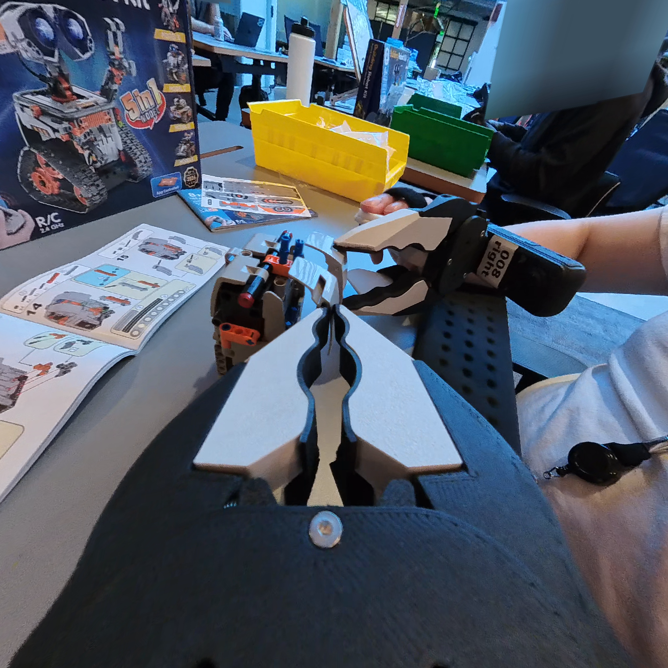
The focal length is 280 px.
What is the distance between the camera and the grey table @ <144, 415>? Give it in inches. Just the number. 7.8
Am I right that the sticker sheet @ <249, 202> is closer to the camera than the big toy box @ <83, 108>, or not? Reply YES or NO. NO
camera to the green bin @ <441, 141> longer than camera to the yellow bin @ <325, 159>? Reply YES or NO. YES
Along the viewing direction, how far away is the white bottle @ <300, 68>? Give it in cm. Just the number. 80.3
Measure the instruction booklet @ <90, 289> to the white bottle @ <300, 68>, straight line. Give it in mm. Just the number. 912
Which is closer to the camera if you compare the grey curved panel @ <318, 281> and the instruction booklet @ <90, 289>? grey curved panel
